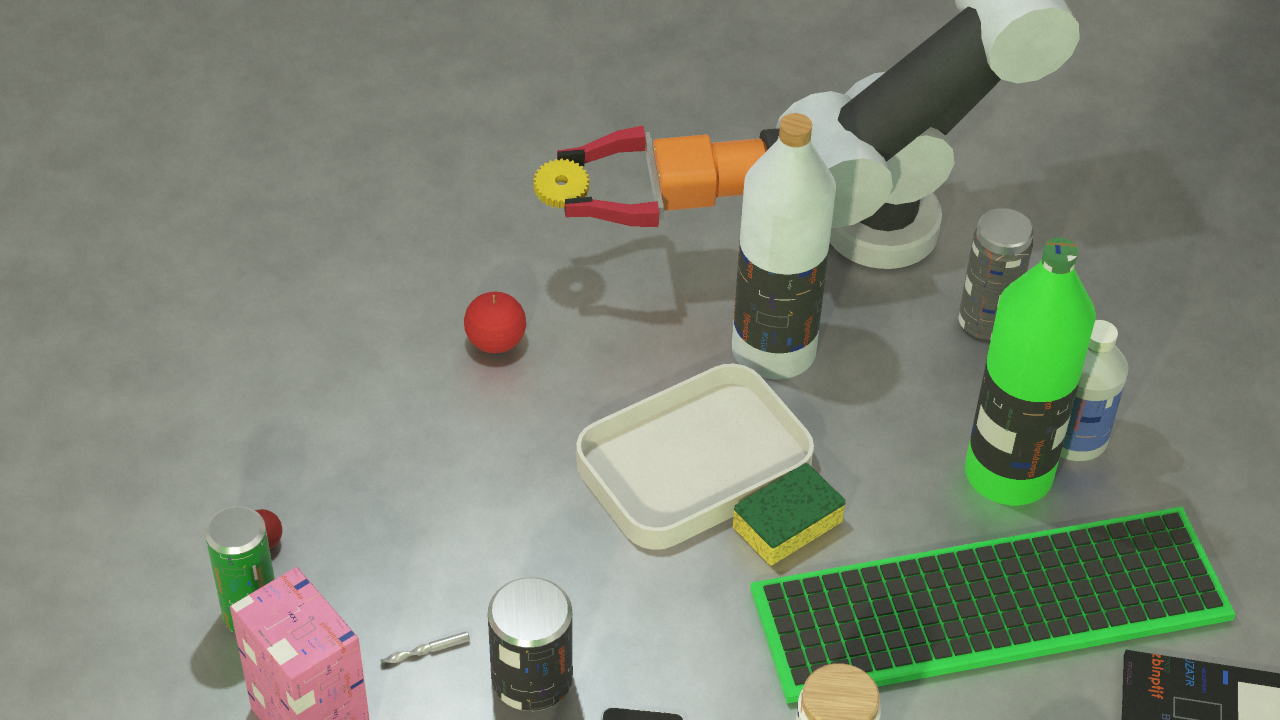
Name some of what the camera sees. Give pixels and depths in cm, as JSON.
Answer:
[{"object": "tray", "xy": [690, 454], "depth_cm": 215.4}, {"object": "bottle", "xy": [1096, 396], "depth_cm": 208.9}]

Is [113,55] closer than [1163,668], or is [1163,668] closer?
[1163,668]

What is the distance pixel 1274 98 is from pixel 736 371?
0.787 meters

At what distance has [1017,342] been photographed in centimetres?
196.4

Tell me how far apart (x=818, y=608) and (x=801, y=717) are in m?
0.197

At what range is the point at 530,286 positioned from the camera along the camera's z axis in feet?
7.568

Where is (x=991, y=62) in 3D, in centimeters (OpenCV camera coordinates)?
(34.8, -29.5, 215.3)

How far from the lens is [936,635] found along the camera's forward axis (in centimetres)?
199.9

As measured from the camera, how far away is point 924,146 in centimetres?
221.7

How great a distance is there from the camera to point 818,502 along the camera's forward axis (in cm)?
207.8

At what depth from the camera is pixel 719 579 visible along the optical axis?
6.750 feet

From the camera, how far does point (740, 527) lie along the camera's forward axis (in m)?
2.082

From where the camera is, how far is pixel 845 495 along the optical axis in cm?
212.8

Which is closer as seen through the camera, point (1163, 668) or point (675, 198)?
point (1163, 668)

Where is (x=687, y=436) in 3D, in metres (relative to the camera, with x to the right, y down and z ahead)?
(0.047, 0.076, 2.170)

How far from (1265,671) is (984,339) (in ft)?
1.531

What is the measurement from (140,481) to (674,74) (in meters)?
0.810

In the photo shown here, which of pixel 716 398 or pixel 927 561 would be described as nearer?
pixel 927 561
